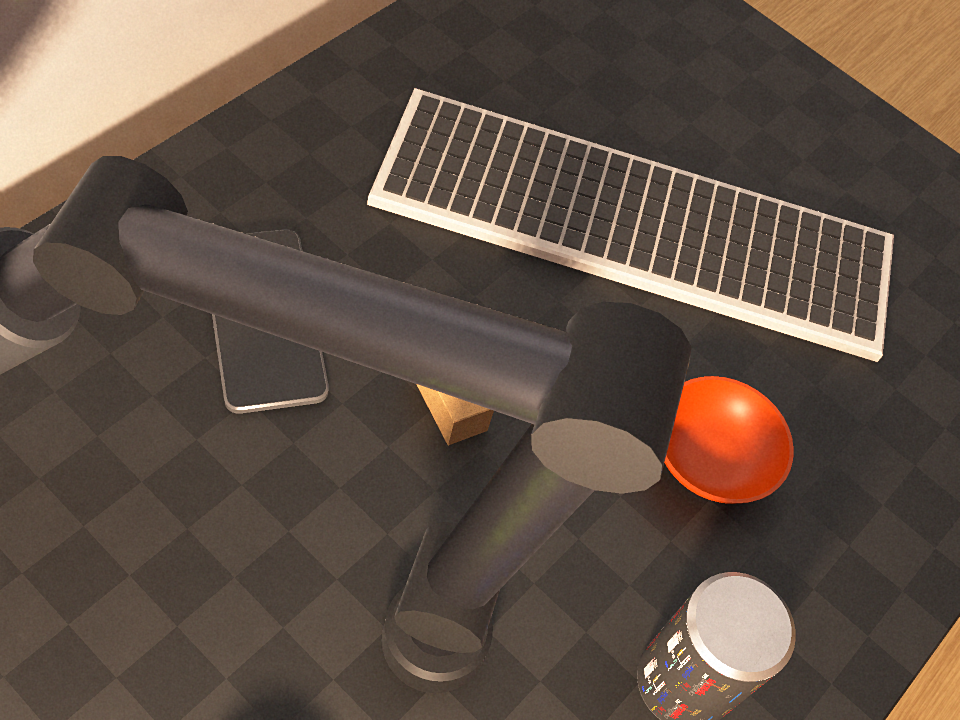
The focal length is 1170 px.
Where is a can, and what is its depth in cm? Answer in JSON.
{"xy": [716, 649], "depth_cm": 67.2}
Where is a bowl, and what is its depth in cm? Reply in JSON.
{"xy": [728, 441], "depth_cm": 88.5}
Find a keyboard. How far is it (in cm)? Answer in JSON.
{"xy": [639, 223], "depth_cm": 97.1}
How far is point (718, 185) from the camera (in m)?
1.001
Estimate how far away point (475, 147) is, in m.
0.984
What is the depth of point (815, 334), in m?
0.939
